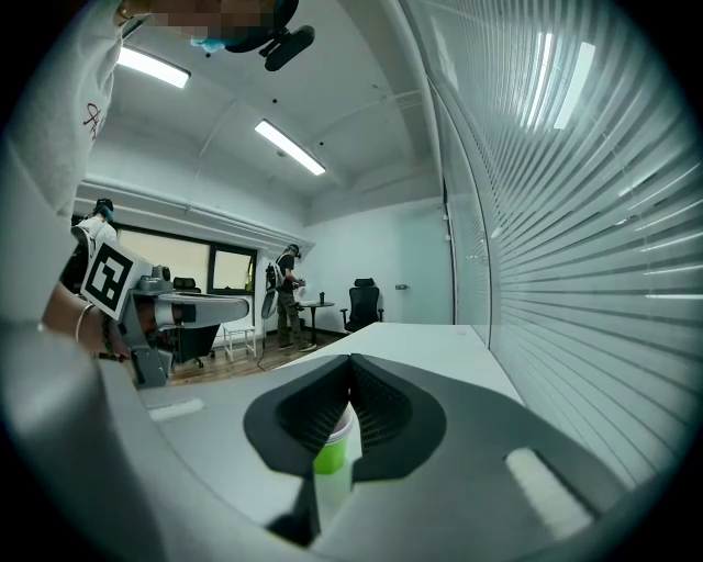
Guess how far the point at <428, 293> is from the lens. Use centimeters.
Roughly 248.6 cm.

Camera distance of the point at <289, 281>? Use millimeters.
It's 2573 mm away.

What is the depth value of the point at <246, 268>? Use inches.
I'd estimate 129.4 in.

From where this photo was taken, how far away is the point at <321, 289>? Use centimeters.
Maybe 363.6 cm.

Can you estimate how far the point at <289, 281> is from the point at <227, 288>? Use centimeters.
Close to 158.8 cm.

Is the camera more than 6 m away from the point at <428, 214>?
No.

